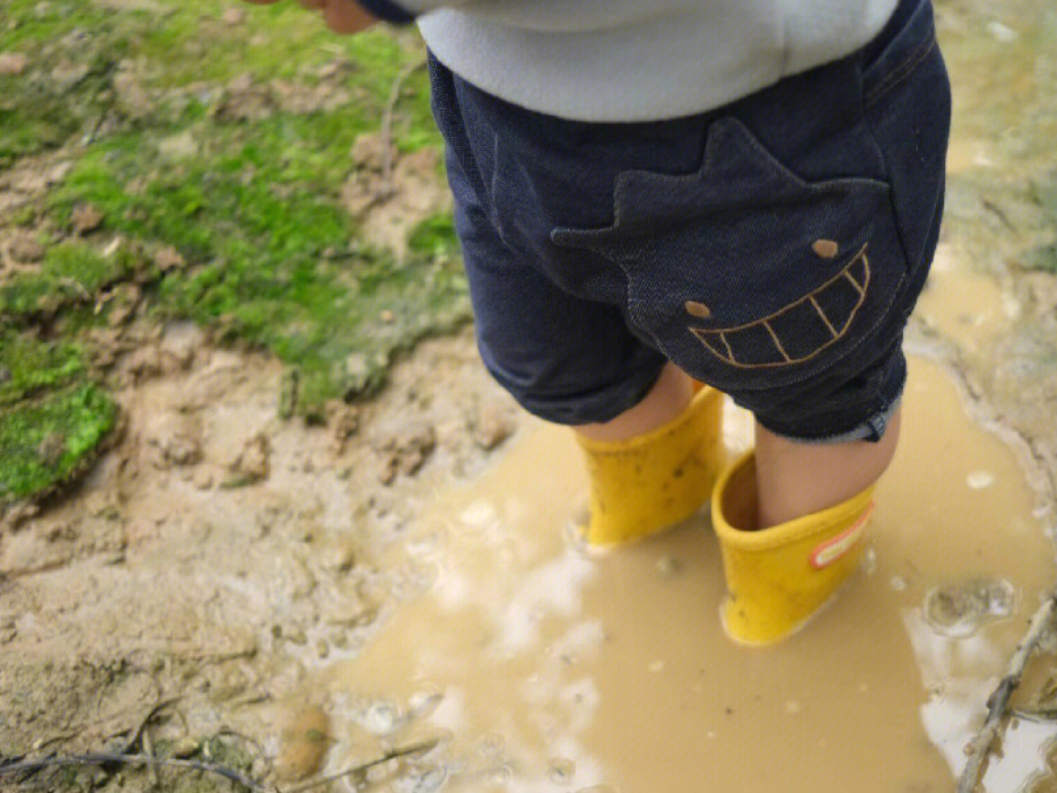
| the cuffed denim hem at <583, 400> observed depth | 850 mm. |
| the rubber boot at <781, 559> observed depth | 881 mm. |
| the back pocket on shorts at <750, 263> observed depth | 663 mm. |
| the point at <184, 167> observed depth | 1174 mm. |
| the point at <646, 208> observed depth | 648 mm. |
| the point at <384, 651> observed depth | 962 mm. |
